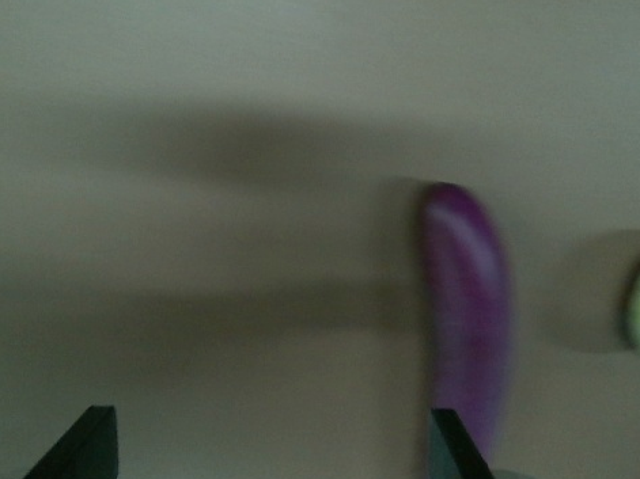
### Measured from the camera, is the eggplant farther than point (x=590, y=315)? Answer yes or no.
No

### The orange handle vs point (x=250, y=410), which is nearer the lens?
I'd need a view that shows the orange handle, and this one doesn't.

